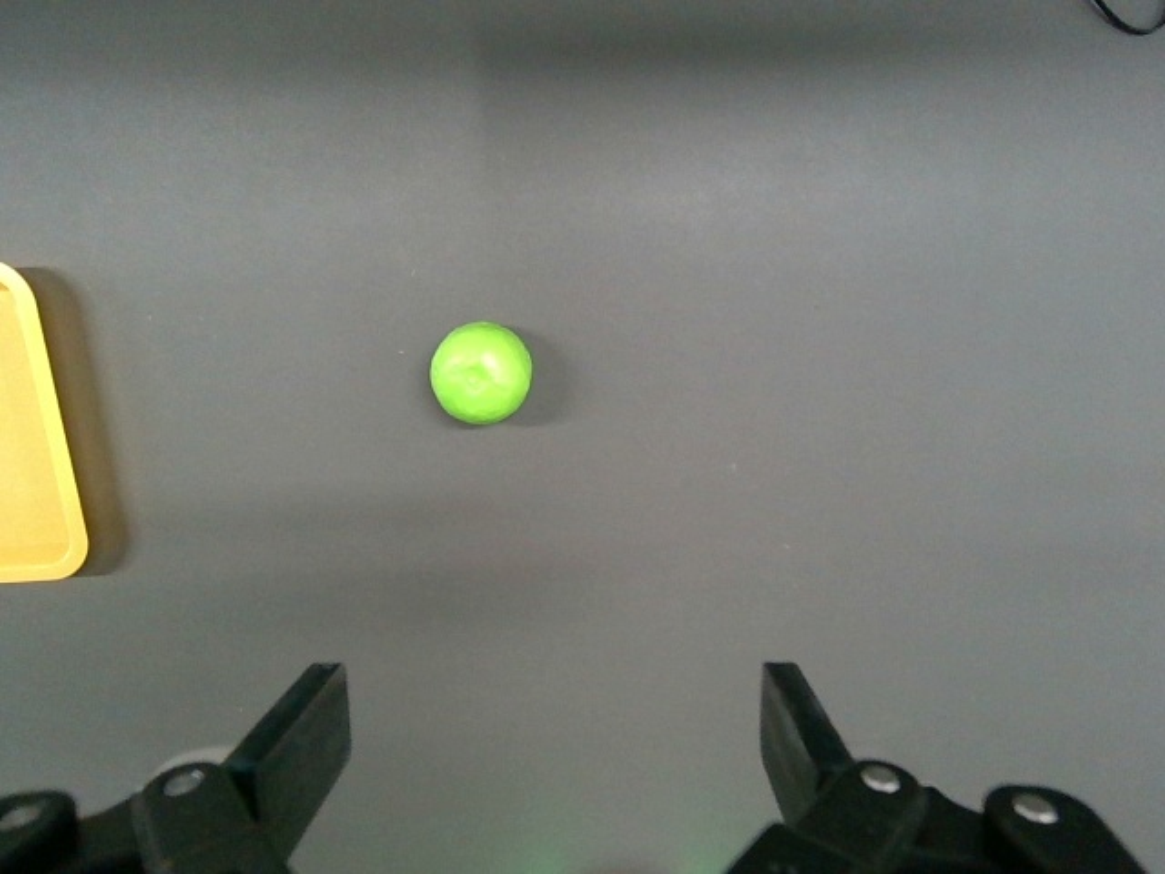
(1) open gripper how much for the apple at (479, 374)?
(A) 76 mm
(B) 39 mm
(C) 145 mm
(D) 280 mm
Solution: A
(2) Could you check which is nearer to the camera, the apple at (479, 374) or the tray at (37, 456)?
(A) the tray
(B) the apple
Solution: B
